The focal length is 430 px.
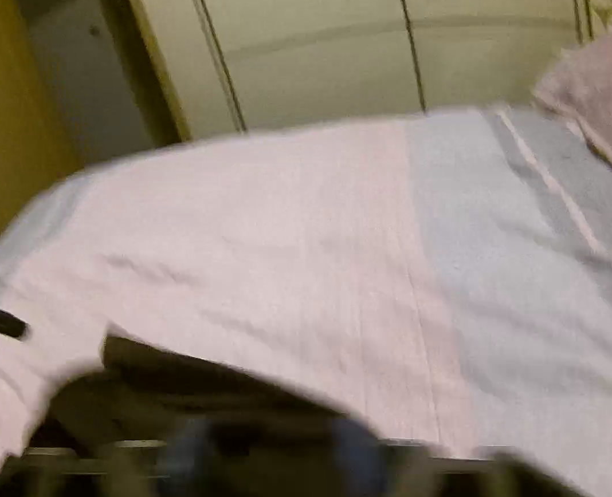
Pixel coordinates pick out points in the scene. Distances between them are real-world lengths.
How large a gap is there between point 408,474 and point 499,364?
0.40 m

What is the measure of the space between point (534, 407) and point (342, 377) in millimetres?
214

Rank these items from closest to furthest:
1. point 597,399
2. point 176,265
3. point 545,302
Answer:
point 597,399
point 545,302
point 176,265

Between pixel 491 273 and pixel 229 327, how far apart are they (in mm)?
369

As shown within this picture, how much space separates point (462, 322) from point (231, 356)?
0.29 meters

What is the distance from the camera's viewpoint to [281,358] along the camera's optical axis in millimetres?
495

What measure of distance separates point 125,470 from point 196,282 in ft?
2.02

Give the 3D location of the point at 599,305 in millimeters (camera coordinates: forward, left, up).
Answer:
(449, -379, -56)

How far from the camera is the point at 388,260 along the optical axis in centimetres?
61.9

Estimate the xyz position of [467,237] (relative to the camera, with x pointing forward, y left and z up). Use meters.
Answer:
(0.630, -0.251, 0.022)

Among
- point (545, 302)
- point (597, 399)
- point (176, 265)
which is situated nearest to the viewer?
point (597, 399)

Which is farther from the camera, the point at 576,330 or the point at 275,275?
the point at 275,275

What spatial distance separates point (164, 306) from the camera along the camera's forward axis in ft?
2.08

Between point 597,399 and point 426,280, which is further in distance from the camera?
point 426,280

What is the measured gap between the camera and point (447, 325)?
0.49m

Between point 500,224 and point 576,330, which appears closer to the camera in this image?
point 576,330

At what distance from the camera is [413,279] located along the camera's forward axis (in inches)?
22.57

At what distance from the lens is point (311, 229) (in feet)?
2.39

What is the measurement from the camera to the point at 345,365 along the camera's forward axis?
46.7 centimetres

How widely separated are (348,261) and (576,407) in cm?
38.4

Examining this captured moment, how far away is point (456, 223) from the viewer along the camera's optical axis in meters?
0.67

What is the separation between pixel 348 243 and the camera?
67.9cm

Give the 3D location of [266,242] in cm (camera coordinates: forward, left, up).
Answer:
(72.4, 6.7, 1.1)
